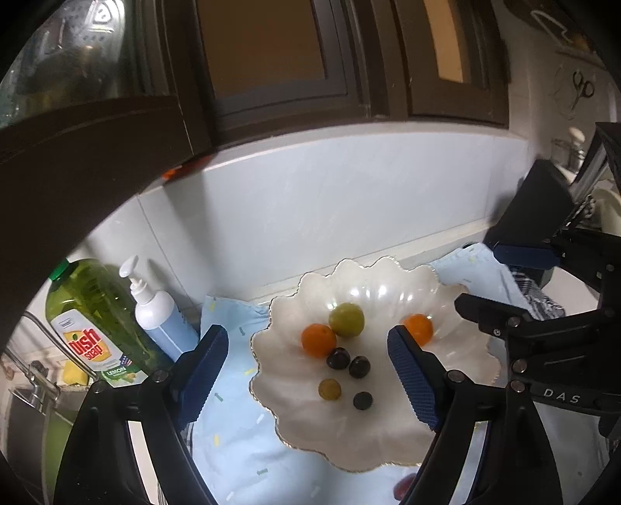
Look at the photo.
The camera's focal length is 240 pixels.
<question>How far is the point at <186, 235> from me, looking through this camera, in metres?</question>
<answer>About 0.270 m.</answer>
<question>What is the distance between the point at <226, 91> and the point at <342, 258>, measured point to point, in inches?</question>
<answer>Roughly 13.4 in.</answer>
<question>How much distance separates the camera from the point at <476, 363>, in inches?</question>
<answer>8.0 in from the camera.</answer>
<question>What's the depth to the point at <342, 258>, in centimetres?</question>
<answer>The camera is 36.1 cm from the point at <342, 258>.</answer>
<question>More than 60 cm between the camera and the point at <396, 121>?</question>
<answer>no</answer>
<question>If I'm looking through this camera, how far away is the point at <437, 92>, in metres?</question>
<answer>Close to 0.296 m.</answer>
